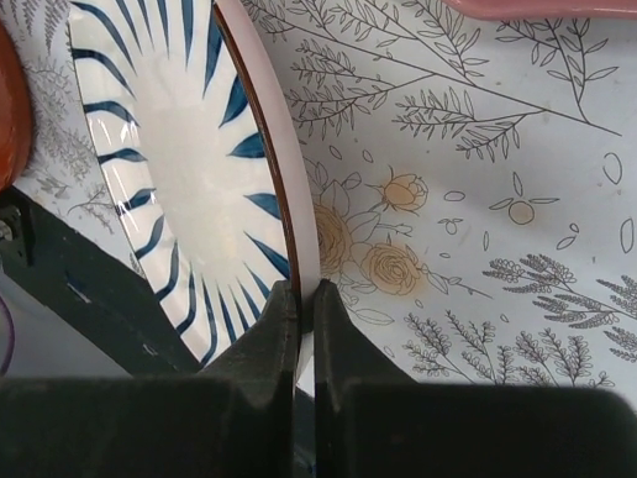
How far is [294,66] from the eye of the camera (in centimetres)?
20.4

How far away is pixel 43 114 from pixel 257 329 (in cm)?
29.2

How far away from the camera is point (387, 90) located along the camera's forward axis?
188 millimetres

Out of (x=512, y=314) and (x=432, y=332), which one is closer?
(x=512, y=314)

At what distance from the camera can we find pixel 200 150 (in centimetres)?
20.0

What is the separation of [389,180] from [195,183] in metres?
0.085

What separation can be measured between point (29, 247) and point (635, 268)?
0.435 meters

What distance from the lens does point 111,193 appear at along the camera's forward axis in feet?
0.865

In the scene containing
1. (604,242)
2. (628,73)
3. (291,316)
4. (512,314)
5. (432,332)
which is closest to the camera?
(291,316)

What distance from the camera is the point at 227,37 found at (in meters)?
0.119

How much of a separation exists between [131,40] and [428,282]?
0.165 meters

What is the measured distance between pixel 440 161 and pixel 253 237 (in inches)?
3.11

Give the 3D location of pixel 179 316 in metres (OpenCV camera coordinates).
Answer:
(-0.075, 0.042, 0.262)

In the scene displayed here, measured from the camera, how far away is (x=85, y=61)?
23.4 centimetres

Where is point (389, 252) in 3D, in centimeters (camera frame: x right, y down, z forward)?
(3.2, 0.6, 22.1)

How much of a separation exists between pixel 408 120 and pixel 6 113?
0.971 feet

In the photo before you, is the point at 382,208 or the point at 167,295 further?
the point at 167,295

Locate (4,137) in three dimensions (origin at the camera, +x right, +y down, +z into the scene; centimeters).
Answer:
(-23.1, -7.4, 34.9)

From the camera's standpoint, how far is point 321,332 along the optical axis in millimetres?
101

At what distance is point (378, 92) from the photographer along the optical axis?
19.0cm

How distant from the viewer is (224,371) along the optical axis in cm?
8.1

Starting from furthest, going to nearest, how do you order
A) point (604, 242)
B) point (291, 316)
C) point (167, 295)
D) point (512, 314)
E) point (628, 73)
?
point (167, 295) → point (512, 314) → point (604, 242) → point (628, 73) → point (291, 316)

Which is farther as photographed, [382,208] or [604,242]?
[382,208]
